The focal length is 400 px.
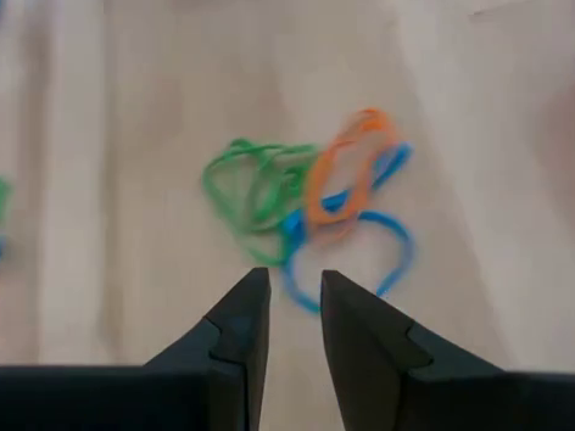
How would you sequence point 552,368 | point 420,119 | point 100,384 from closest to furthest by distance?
point 100,384
point 552,368
point 420,119

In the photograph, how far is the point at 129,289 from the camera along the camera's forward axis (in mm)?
210

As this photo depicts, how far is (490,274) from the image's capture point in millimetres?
197

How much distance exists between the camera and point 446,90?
0.233 metres

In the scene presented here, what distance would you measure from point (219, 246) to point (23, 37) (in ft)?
0.764

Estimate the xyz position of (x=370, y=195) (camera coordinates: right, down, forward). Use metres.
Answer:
(0.044, -0.011, 0.216)

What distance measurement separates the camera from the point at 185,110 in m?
0.246

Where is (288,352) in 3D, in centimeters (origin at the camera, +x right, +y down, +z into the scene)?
(0.0, 6.7, 19.3)

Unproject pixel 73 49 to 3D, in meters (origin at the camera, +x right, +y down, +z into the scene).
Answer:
(-0.155, -0.120, 0.273)

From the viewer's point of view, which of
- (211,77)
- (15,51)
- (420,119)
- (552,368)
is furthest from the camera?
(15,51)

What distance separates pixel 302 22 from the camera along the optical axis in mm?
261

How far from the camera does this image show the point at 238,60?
0.255m

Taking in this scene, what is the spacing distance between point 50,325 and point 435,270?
0.674 ft

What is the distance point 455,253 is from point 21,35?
0.335 metres

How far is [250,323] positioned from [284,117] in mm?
183

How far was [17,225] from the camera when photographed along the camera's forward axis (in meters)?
0.229

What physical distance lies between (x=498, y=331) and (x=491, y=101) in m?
0.125

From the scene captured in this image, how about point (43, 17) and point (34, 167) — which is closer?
point (34, 167)

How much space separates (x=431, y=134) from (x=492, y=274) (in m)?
0.081

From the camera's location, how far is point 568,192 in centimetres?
20.7

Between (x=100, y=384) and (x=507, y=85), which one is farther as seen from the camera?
(x=507, y=85)

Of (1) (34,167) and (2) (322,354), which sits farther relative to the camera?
(1) (34,167)

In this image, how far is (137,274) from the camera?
0.213m
